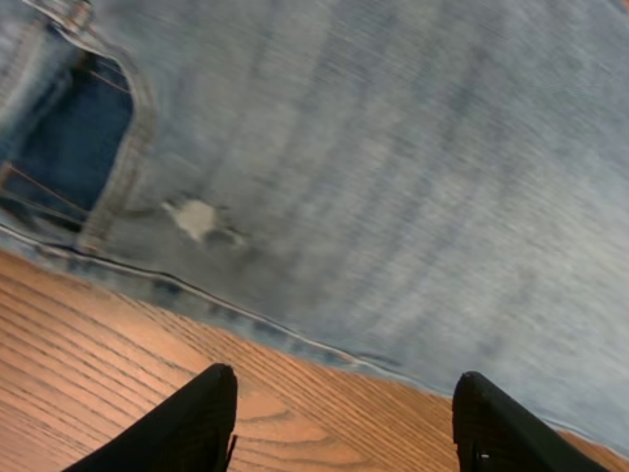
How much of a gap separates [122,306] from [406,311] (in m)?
0.151

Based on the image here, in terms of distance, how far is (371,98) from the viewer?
21.0 cm

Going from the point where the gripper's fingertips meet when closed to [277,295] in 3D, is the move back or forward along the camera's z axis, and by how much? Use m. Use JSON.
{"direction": "forward", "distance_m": 0.135}

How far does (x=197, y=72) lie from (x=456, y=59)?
0.414ft

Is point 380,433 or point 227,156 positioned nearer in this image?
point 227,156

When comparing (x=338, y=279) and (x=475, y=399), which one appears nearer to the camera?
(x=475, y=399)

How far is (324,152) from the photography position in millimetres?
214

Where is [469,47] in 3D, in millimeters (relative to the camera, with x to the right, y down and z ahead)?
(78, -94, 206)

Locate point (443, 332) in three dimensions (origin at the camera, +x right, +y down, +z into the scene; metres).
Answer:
(0.075, 0.056, 0.241)

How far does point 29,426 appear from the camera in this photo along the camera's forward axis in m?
0.239

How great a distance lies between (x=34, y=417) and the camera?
9.38 inches

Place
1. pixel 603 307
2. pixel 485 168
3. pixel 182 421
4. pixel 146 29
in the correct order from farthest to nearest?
pixel 603 307 → pixel 485 168 → pixel 146 29 → pixel 182 421

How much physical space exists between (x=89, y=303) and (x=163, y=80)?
0.385 ft

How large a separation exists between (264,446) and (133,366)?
0.088 meters

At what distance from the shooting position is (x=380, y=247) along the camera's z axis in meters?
0.227

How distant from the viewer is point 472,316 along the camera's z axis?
240 millimetres

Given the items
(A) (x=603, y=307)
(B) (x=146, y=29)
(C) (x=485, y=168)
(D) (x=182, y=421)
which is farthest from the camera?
(A) (x=603, y=307)

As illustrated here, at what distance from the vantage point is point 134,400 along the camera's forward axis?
23.9cm

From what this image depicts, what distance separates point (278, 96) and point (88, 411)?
0.642 feet

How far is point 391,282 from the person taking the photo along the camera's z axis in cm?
23.2

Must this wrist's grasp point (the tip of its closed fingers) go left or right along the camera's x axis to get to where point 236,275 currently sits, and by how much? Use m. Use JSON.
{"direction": "left", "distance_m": 0.047}

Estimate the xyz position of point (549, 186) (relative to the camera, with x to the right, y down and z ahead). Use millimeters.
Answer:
(130, -27, 225)

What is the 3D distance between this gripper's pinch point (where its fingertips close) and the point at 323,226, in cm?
13.4

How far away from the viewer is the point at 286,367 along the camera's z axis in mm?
240

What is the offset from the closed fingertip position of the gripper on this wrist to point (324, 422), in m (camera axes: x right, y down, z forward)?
(-0.001, 0.076, 0.155)

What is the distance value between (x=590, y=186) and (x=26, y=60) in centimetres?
28.8
